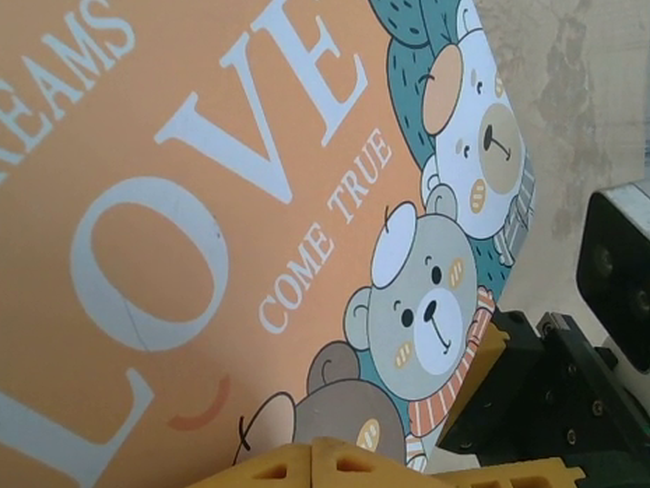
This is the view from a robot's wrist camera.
How far away does the spot at [538, 111] sit from the point where this was shot? Report lengths in cm. Tell me briefly.
Answer:
33.8 centimeters or so.
How far is the spot at [373, 469] located from the spot at [540, 297]? Report lengths in cm. Tell me briefly.
Answer:
Roughly 32.0 centimeters in a straight line.
How far from the camera would you say the spot at [373, 469] is? Report lengths in cm. Tell me briefly.
Answer:
Somewhere near 7.8 centimeters.
Depth to the spot at [457, 308], please. Report lengths in cm. Tell me briefly.
Answer:
About 13.4 centimeters.
